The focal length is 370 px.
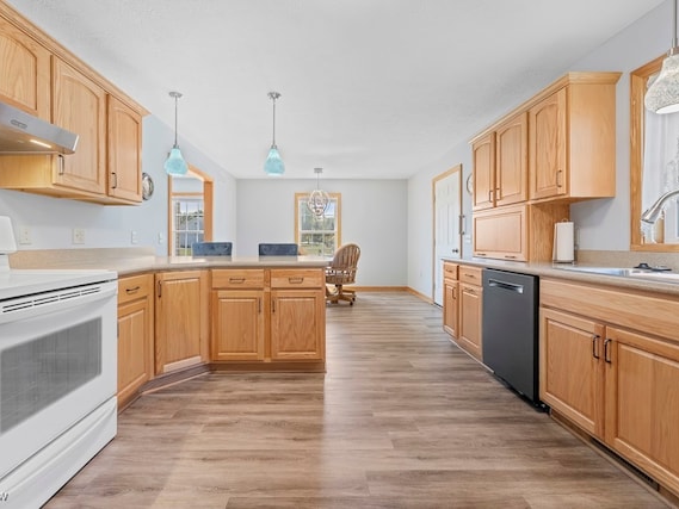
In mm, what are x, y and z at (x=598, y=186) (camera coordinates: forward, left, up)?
(2515, -1712, 451)

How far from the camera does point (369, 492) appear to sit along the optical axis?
4.95 feet

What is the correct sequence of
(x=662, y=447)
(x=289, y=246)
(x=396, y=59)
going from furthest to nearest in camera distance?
(x=289, y=246)
(x=396, y=59)
(x=662, y=447)

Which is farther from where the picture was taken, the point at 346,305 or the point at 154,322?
the point at 346,305

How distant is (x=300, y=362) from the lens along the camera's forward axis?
288 cm

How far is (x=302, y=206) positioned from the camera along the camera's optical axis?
7800mm

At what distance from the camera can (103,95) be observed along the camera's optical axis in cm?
243

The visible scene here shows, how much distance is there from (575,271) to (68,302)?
2.42m

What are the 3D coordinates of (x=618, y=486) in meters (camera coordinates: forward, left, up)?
(1.60, -1.17, -0.98)

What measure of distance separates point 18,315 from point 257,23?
6.65 feet

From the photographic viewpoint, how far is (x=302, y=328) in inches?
112

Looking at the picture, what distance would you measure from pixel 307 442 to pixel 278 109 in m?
3.11

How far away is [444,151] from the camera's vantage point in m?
5.66

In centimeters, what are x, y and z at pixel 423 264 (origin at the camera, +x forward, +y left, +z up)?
(681, -152, -18)

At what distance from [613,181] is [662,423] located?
1.66 m

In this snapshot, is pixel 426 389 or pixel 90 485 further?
pixel 426 389

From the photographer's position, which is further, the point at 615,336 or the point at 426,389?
the point at 426,389

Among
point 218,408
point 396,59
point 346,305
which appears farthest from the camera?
point 346,305

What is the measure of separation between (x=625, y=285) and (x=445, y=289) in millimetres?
2211

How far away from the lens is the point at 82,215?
107 inches

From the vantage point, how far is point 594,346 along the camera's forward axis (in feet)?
5.86

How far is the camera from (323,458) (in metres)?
1.74

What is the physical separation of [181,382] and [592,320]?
258 cm
